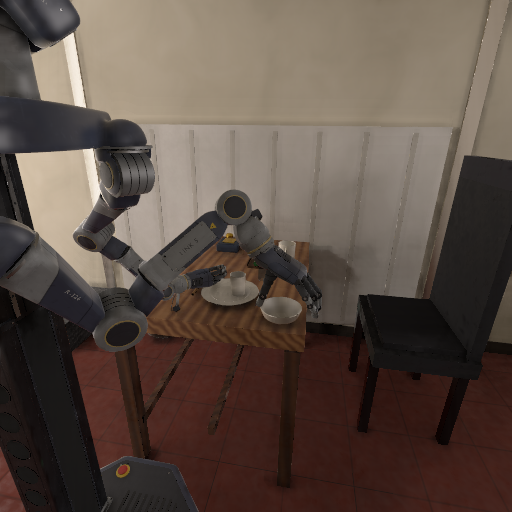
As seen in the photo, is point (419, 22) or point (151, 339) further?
point (151, 339)

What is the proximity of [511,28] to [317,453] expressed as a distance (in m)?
2.29

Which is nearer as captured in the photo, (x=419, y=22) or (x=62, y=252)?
(x=419, y=22)

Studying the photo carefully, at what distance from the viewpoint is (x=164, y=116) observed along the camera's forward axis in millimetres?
1996

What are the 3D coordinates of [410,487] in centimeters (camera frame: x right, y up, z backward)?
(66.2, -99.1, -133.6)

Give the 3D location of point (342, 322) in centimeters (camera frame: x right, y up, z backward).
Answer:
(61.3, -47.1, -221.2)

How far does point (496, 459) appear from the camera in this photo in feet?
4.78

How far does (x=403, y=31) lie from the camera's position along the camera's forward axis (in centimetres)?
163.2

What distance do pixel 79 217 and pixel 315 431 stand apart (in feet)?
7.12

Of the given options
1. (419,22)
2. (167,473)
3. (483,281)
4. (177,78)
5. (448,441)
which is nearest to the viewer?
(167,473)

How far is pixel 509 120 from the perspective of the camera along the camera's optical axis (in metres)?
1.69

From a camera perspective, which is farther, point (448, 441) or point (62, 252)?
point (62, 252)

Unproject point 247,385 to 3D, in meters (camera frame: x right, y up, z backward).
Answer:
(-0.051, -0.774, -1.866)

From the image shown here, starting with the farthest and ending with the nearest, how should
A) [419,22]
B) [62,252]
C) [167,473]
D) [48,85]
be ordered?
[62,252] > [48,85] > [419,22] > [167,473]

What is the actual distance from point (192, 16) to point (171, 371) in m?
1.97

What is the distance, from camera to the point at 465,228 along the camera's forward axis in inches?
56.06

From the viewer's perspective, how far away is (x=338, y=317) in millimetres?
2203

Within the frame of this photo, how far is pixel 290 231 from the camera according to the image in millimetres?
2040

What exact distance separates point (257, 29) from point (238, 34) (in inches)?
4.35

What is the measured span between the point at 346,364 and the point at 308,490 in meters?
0.86

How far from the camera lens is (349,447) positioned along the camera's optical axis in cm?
150.4

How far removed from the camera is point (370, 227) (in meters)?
1.94

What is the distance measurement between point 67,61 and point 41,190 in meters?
0.93
